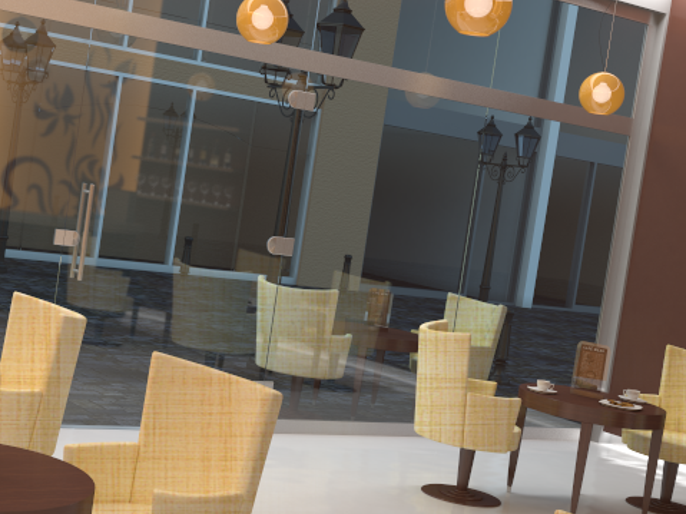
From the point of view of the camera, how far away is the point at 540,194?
1006 cm

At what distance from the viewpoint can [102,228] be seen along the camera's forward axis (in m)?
7.85

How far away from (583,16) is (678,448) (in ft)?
11.8

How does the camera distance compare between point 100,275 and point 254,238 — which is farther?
point 254,238

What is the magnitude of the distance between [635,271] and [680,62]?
169 centimetres

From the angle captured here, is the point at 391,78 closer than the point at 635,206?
Yes

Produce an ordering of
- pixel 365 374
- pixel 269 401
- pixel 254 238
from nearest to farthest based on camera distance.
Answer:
pixel 269 401
pixel 254 238
pixel 365 374

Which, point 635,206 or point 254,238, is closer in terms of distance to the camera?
point 254,238

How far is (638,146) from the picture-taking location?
1062 centimetres

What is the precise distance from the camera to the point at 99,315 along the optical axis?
26.0 feet

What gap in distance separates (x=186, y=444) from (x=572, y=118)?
6.22m

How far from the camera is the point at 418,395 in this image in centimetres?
772

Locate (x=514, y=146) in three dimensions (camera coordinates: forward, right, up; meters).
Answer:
(9.83, 1.29, 0.84)

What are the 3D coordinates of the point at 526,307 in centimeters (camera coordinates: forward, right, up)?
(1011, 141, -39)

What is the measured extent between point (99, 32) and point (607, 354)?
3.69 meters

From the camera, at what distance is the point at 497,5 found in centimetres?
571

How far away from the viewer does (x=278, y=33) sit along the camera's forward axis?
7208mm

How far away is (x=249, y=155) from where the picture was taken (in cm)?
844

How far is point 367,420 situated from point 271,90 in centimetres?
253

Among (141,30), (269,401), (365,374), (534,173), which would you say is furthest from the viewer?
(534,173)

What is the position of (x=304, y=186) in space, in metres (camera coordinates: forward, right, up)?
(8.73, -0.27, 0.48)

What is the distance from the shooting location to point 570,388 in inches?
320

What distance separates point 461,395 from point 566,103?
3.46m
